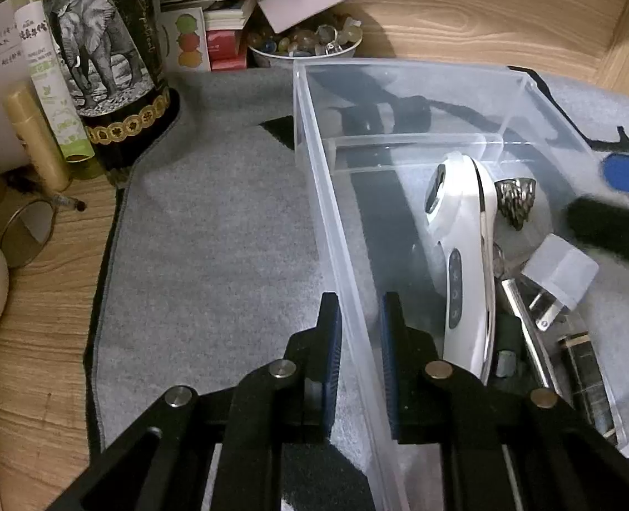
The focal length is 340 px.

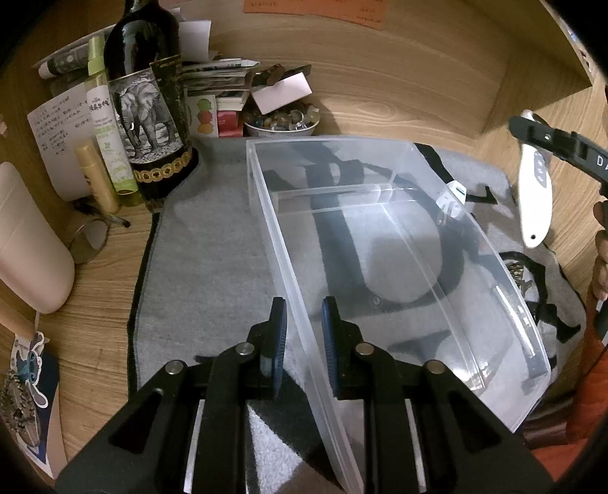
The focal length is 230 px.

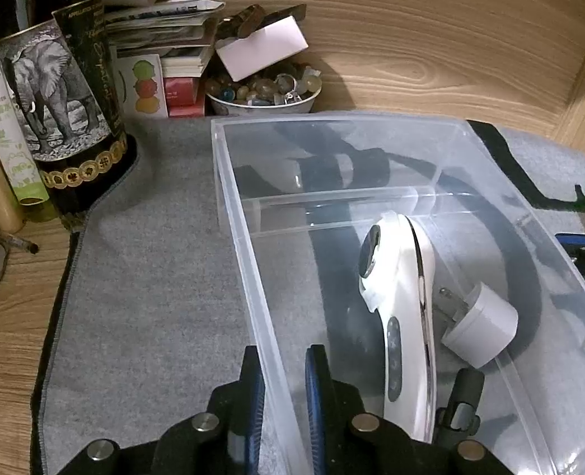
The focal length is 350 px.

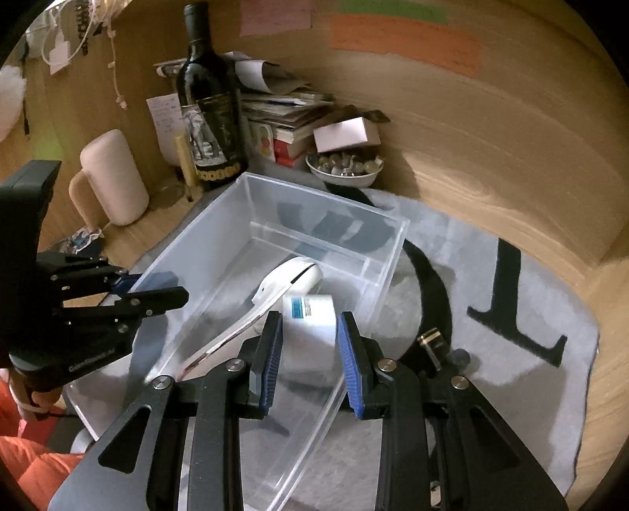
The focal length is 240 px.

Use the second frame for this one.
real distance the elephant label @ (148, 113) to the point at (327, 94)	289 mm.
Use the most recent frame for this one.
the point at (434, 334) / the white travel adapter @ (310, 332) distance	135 mm.
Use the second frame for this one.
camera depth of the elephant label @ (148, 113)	135 mm.
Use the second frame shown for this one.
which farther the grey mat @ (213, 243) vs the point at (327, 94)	The point at (327, 94).
